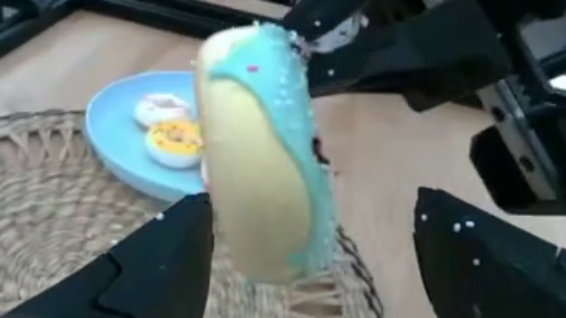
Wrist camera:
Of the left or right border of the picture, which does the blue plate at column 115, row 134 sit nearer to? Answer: Left
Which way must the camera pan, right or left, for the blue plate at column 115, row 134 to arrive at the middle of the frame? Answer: Left
